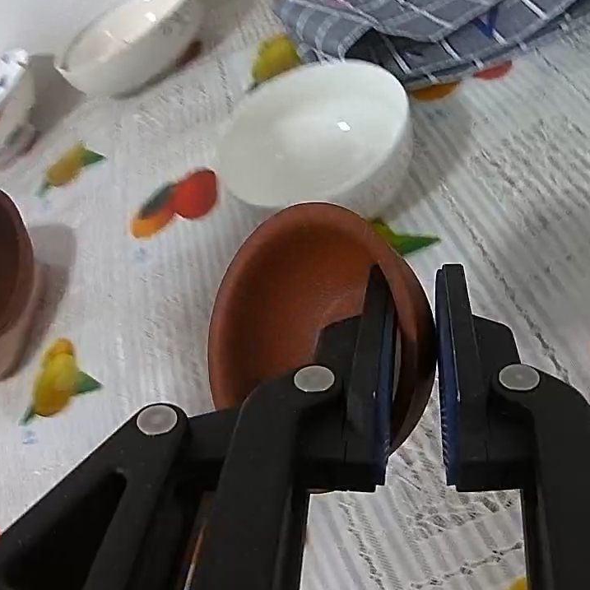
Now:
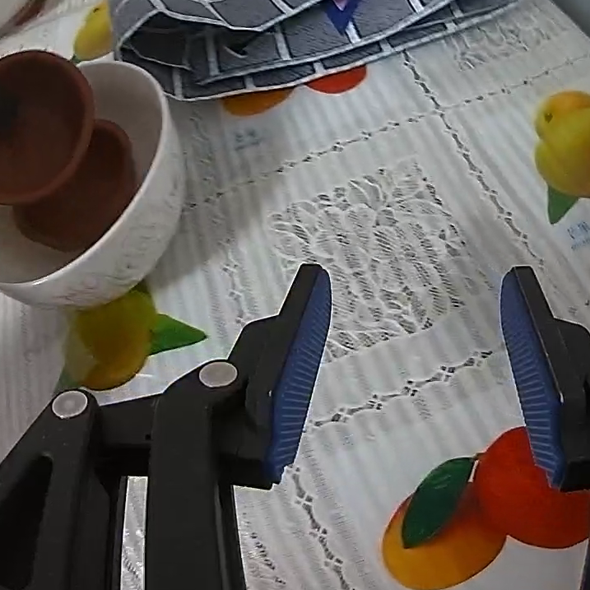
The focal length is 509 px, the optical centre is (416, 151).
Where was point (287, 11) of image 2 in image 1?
[447, 25]
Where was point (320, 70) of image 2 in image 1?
[480, 64]
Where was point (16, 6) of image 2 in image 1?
[180, 49]
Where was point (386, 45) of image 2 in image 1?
[523, 44]
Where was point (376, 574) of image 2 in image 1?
out of view
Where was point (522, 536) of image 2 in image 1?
out of view
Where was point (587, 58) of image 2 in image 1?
out of view
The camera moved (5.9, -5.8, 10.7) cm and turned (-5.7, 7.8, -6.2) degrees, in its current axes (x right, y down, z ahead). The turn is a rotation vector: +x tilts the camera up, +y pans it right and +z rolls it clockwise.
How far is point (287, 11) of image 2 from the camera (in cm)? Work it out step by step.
Same point in image 1: (447, 25)
Lens distortion: too large to triangulate
Depth ~ 27.5 cm
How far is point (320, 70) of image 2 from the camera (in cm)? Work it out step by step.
Same point in image 1: (480, 64)
Lens distortion: small
Corrected for the turn = (480, 64) rotated by (5.7, -7.8, 6.2) degrees = (423, 16)
Disparity in x = 423 - 320 = 103 px
Pixels from centre = 423 - 416 = 7 px
Depth = (focal length * move right - pixels from centre * move ahead) / disparity = (509 * 5.9 - 7 * 10.7) / 103 = (3003.1 - 74.9) / 103 = 2928.2 / 103 = 28.4 cm
